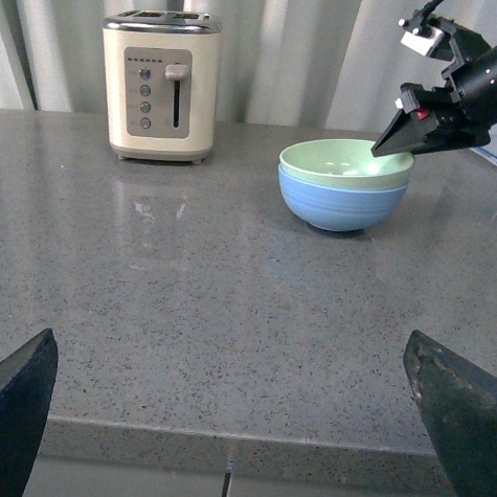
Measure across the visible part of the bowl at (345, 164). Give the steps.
Physical span ≈ 12.6 cm
Edge pixels: (280, 159), (412, 168)
Span in the image = sqrt((412 - 280)^2 + (168 - 159)^2) = 132 px
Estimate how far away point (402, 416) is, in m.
0.252
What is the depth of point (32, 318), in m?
0.317
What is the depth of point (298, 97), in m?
0.779
